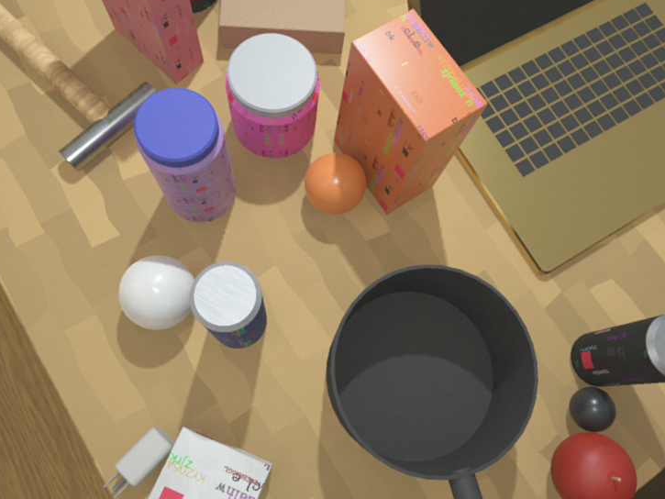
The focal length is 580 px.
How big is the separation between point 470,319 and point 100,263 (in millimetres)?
364

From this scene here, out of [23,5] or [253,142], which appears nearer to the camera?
[253,142]

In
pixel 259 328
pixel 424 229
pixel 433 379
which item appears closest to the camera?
pixel 259 328

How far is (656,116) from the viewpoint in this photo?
638 mm

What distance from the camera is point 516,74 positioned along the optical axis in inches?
25.07

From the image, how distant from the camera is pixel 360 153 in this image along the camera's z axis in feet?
1.84

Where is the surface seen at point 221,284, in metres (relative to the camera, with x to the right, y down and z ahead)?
(-0.082, 0.026, 0.428)

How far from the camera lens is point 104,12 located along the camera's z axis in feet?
2.07

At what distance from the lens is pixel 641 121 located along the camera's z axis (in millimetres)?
635

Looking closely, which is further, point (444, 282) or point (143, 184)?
point (143, 184)

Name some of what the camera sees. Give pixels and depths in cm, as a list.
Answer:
- jar (272,94): 51.1 cm
- charger (142,459): 48.9 cm
- ball (335,183): 53.7 cm

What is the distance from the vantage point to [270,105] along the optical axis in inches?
20.02

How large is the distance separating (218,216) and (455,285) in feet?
0.78

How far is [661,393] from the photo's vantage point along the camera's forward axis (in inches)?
22.37

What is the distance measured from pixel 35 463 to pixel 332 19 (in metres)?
1.00

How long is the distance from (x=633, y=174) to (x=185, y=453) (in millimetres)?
531

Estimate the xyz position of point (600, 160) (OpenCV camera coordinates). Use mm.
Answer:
(289, -96, 618)

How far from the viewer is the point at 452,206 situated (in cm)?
60.3
